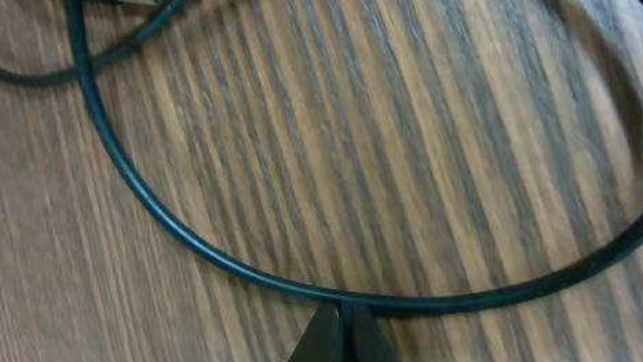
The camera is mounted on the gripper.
Query: Give an estimate of the distance between the surface at <244, 68> and the surface at <288, 227>.
Result: 4.0 centimetres
Query: The surface at <288, 227> is less than 5 centimetres from camera, true? Write 1 for yes and 0 for no.
Result: 0
Query: How far away from the viewer does the surface at <448, 76> sit?
Result: 9.0 centimetres
